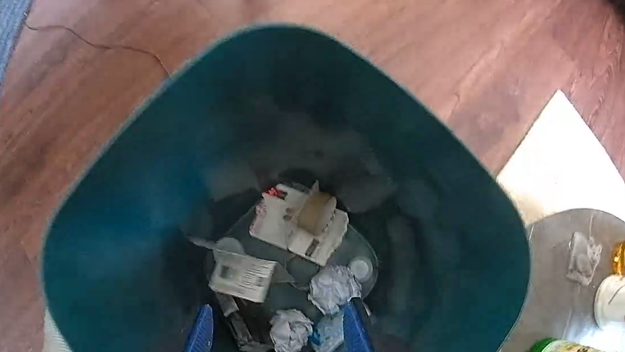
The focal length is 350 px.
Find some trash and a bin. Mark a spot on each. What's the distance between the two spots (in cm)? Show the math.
Trash: pixel (244, 279), depth ≈ 38.3 cm
Bin: pixel (106, 247), depth ≈ 22.6 cm
Difference in the image plane ≈ 9.7 cm
Depth difference = 38.3 - 22.6 = 15.7 cm
Distance = √(difference in the image plane² + depth difference²) = √(9.7² + 15.7²) = 18.5 cm
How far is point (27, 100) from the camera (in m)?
0.520
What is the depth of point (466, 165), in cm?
16.5
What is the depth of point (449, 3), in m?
0.488
